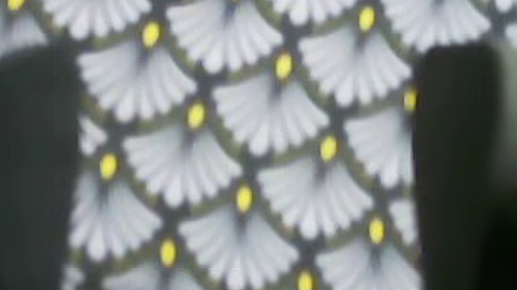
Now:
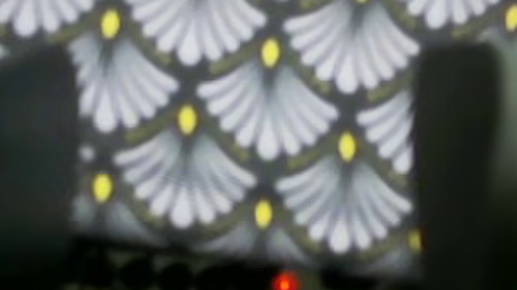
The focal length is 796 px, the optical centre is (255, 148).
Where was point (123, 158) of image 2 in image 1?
[106, 280]
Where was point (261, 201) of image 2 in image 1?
out of view
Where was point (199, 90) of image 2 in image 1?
[178, 223]
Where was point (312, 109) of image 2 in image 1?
[276, 245]
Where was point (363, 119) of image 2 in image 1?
[321, 256]
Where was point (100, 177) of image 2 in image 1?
out of view
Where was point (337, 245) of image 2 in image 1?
out of view
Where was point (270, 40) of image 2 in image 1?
[242, 183]
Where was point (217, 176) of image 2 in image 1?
out of view
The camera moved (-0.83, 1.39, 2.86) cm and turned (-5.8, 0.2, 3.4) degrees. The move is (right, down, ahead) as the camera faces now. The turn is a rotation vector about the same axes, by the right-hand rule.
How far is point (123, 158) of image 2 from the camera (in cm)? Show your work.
Same point in image 1: (106, 280)
Lens distortion: small
Corrected for the turn = (106, 280) rotated by (5.8, -0.2, -3.4) degrees = (111, 207)
Disparity in y = 207 - 158 = 49 px
Pixels from centre = 207 - 148 = 59 px
Depth = (focal length · move down - pixels from centre · move ahead) / disparity = (796 · 1.39 - 59 · 2.86) / 49 = (1106.44 - 168.74) / 49 = 937.7 / 49 = 19.1 cm
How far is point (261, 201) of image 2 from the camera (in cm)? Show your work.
Same point in image 1: out of view, so can't triangulate
Depth by eye ≈ 19.5 cm
